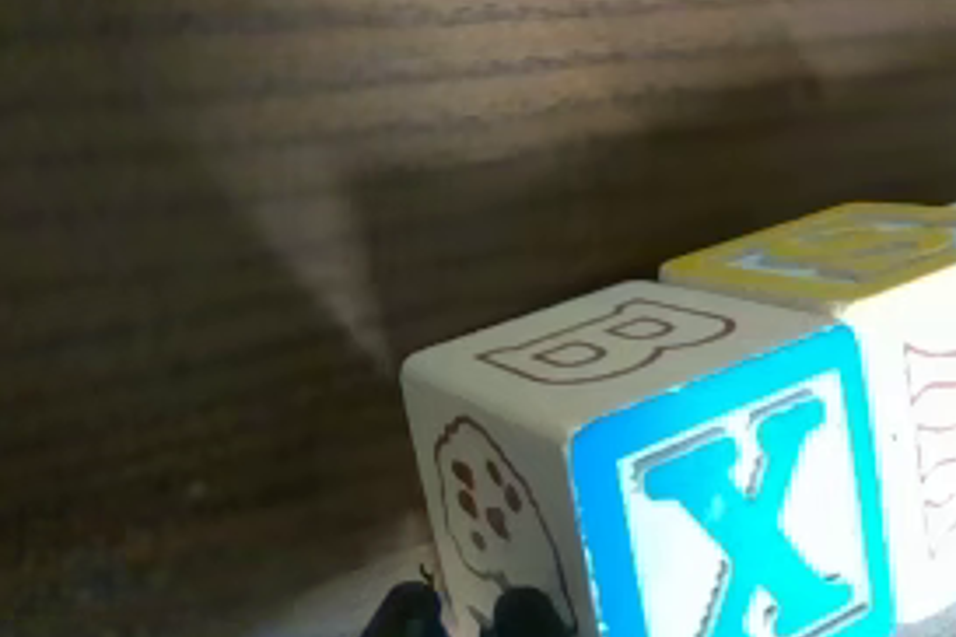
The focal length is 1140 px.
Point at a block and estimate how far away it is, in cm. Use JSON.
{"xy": [639, 421], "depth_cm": 8.4}
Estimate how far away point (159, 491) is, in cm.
9.6
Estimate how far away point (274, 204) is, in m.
0.101
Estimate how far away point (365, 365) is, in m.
0.107
